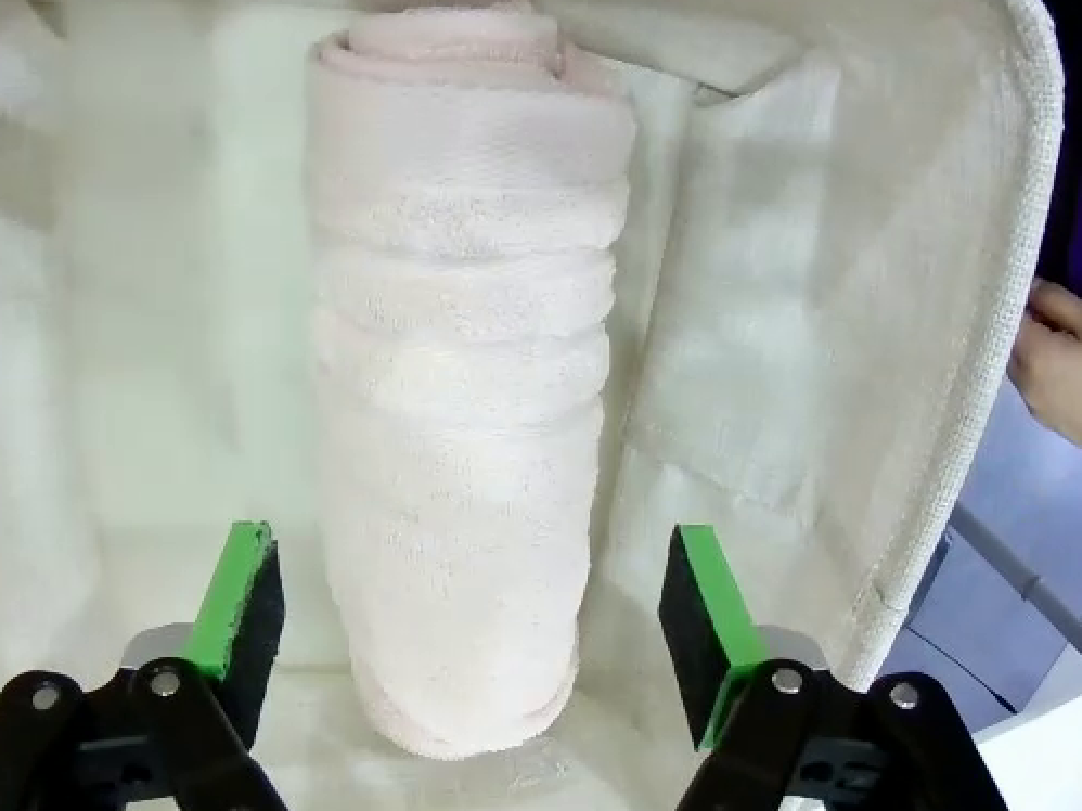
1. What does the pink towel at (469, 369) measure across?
7.0 cm
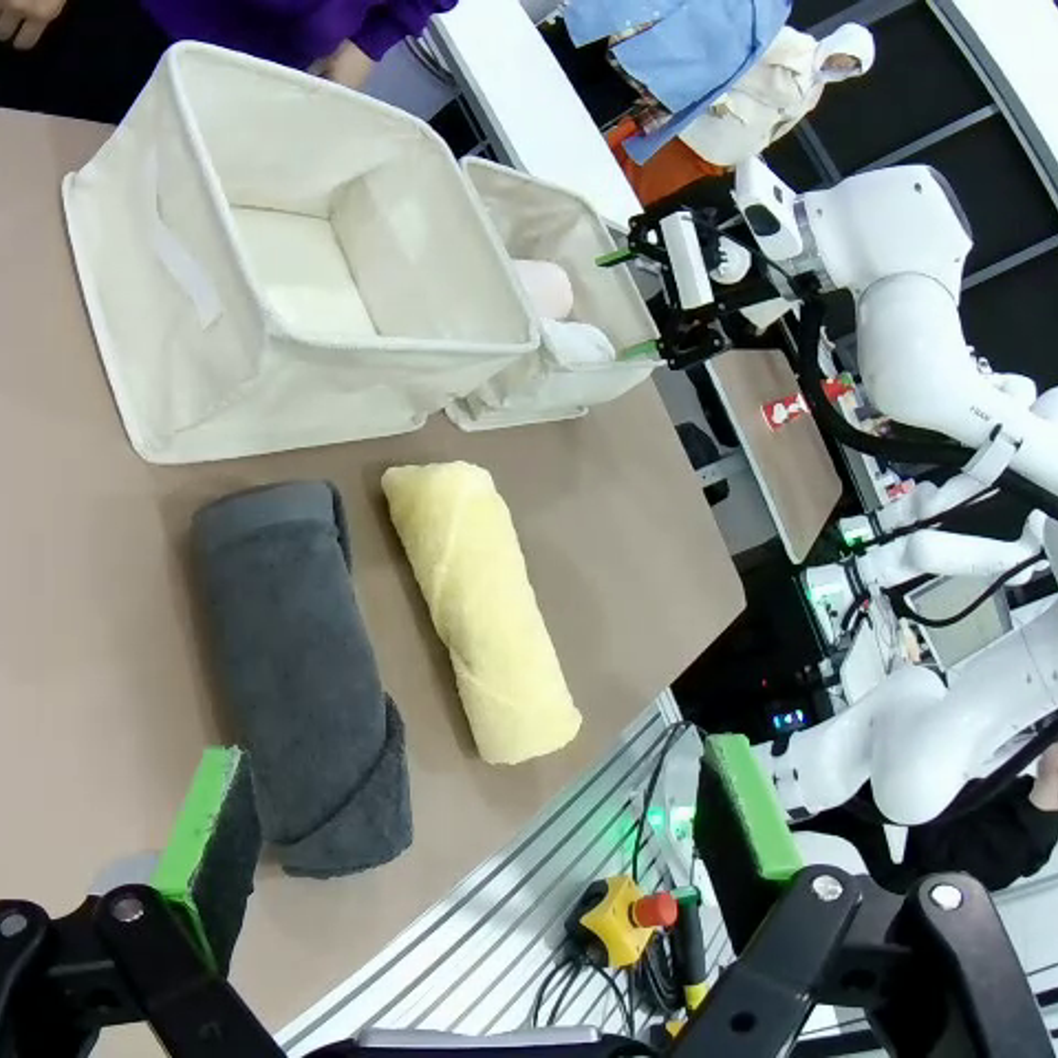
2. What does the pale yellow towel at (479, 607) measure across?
7.6 cm
